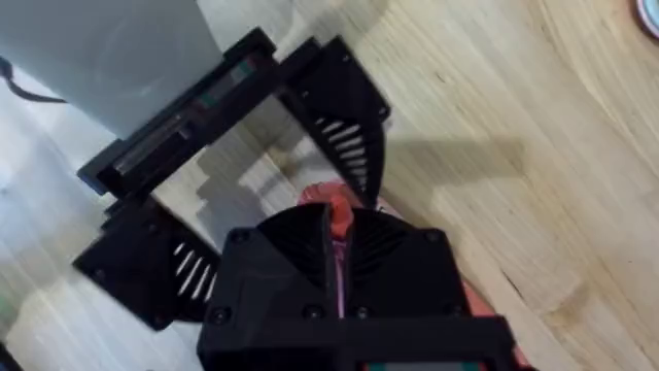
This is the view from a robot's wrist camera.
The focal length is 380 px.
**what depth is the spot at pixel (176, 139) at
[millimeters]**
159 mm.

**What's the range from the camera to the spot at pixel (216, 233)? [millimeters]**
313 mm.

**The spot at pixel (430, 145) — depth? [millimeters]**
300 mm.

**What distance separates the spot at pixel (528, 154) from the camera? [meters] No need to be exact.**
0.30 m.

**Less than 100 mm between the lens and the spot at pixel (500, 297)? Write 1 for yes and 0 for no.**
0

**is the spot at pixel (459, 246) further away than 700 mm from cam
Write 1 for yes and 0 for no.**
0

